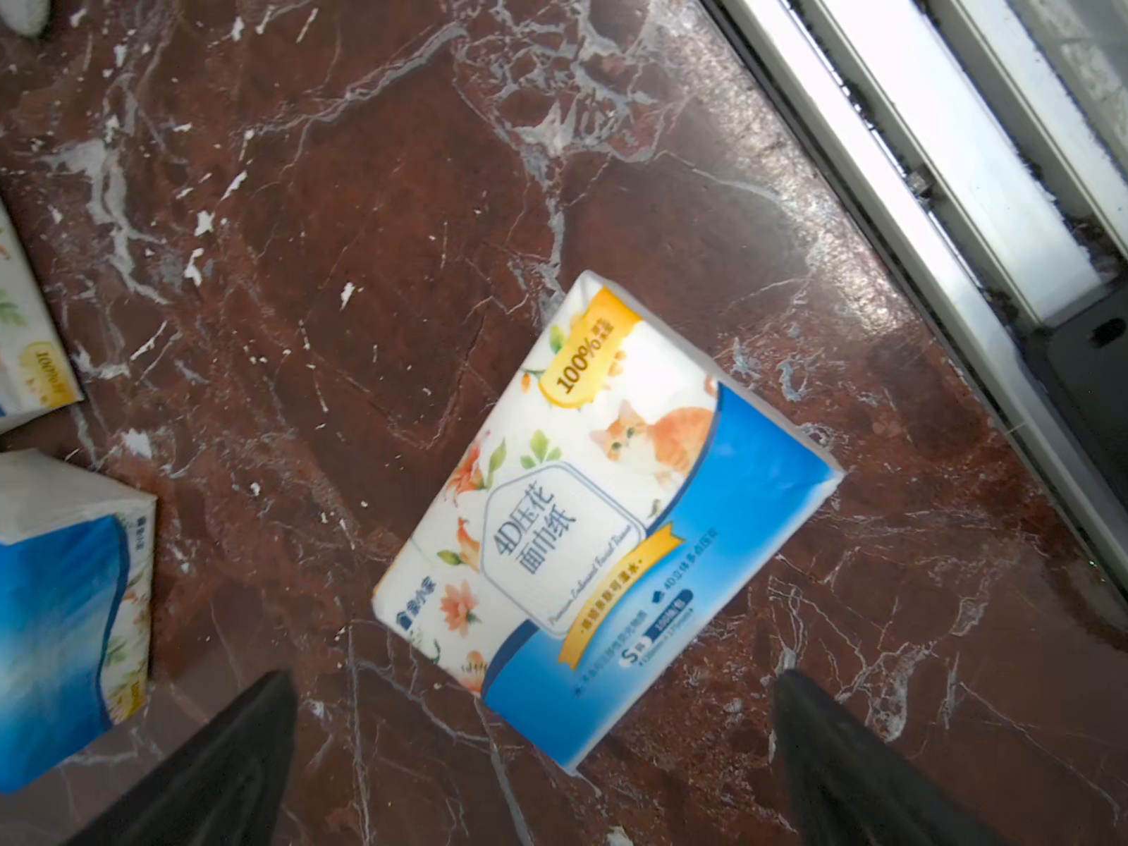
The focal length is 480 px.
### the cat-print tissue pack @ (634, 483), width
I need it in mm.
86 millimetres

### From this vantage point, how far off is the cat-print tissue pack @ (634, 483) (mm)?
134 millimetres

